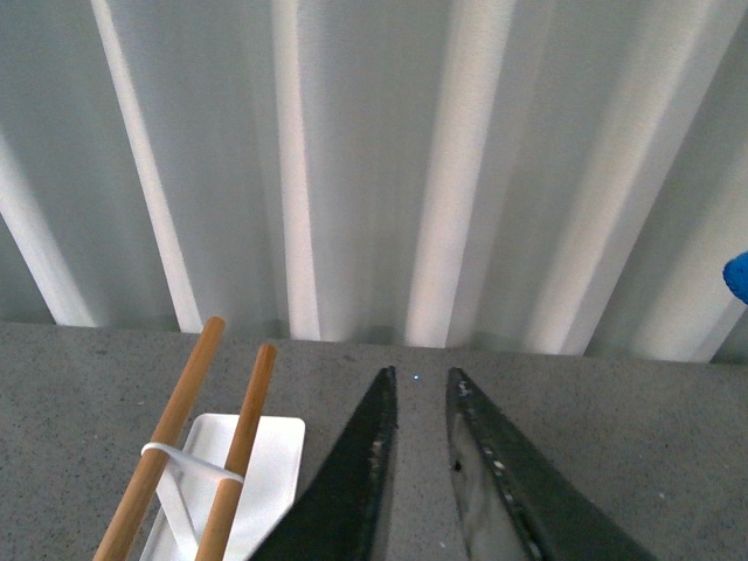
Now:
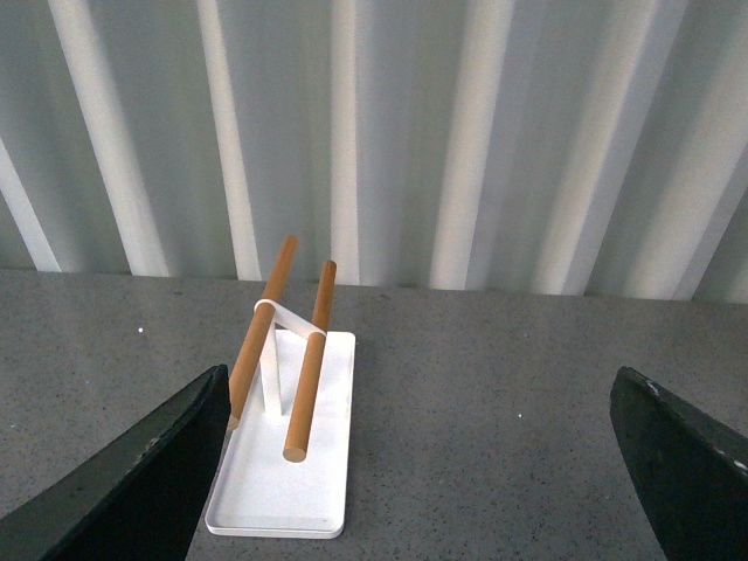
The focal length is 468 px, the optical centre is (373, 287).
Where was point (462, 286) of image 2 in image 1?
[442, 344]
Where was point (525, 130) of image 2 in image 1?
[522, 169]
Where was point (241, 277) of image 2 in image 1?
[183, 328]
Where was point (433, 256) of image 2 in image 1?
[408, 309]
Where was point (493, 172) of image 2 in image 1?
[482, 220]
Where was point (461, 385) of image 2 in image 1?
[430, 498]
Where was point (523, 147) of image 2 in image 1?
[519, 189]
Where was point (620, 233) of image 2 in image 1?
[632, 287]
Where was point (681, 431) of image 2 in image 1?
on the gripper
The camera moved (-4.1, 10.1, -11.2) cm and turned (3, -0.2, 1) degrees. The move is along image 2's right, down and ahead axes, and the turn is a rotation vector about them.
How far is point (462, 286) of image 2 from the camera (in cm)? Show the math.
Same point in image 1: (442, 344)
Lens distortion: small
With the camera's turn undone = (442, 344) rotated by (-3, 0.2, -1) degrees = (445, 368)
Shift in y = 368 - 286 = 82 px
Pixels from centre = 368 - 287 = 81 px
Depth = (focal length * move down - pixels from centre * move ahead) / shift = (468 * 10.1 - 81 * (-11.2)) / 82 = (4726.8 - (-907.2)) / 82 = 5634 / 82 = 68.7 cm
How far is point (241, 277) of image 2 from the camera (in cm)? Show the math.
Same point in image 1: (183, 328)
Lens distortion: small
With the camera's turn undone = (183, 328) rotated by (-3, 0.2, -1) degrees = (185, 356)
Shift in y = 356 - 277 = 79 px
Pixels from centre = 356 - 287 = 69 px
Depth = (focal length * move down - pixels from centre * move ahead) / shift = (468 * 10.1 - 69 * (-11.2)) / 79 = (4726.8 - (-772.8)) / 79 = 5499.6 / 79 = 69.6 cm
